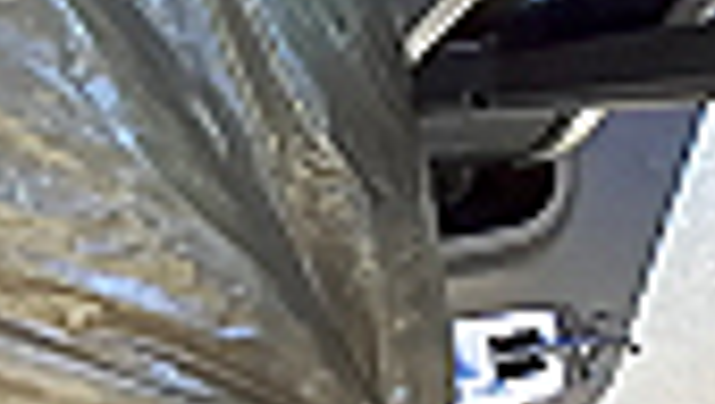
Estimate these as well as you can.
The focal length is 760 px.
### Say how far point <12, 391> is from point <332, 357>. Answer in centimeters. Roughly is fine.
approximately 5 cm

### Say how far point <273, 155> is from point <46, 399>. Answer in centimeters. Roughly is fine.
approximately 6 cm

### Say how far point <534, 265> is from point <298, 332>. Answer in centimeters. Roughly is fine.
approximately 40 cm

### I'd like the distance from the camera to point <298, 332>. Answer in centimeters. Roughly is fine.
approximately 13 cm

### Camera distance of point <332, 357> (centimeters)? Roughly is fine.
approximately 13 cm

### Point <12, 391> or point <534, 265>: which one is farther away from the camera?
point <534, 265>

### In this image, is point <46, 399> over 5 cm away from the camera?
yes

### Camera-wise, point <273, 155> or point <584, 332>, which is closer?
point <273, 155>

